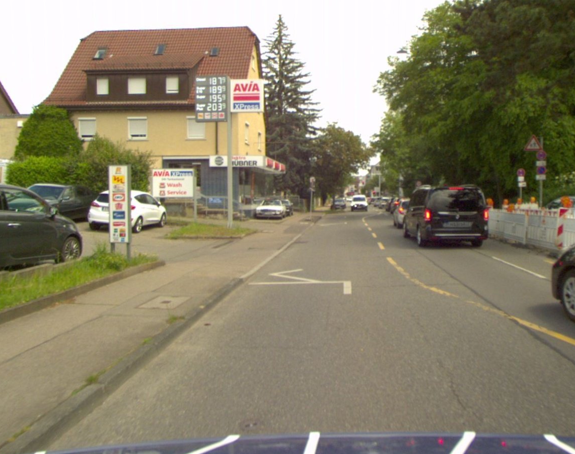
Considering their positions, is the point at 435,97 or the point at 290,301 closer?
the point at 290,301

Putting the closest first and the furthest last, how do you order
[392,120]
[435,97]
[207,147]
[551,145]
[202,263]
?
[202,263], [551,145], [207,147], [435,97], [392,120]

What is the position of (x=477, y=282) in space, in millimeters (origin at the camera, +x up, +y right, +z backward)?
(-1023, 3542, -8334)

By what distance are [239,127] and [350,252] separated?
17.5 meters

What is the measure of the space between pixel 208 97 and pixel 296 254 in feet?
28.0

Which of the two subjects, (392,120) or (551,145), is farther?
(392,120)

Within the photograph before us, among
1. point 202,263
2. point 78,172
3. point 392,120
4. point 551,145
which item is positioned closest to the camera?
point 202,263

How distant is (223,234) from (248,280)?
27.4 feet

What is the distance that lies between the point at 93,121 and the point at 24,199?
24.4 m

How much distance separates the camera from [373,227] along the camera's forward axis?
78.6 feet

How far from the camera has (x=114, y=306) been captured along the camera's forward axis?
7.03m

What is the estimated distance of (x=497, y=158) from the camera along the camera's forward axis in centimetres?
2612

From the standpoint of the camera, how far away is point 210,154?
95.7ft

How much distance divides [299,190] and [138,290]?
42.8 m

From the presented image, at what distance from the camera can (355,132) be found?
44153 millimetres

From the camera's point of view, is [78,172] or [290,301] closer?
[290,301]

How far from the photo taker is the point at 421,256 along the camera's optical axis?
12.2 meters

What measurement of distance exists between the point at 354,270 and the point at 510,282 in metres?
3.30

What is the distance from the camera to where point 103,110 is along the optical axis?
29493 millimetres

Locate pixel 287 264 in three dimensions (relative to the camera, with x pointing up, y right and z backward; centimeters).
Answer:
(-95, 5, -1185)

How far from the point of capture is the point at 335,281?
925 cm

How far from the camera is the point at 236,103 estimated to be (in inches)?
729

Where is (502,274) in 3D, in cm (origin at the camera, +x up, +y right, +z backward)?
(-96, 438, -907)
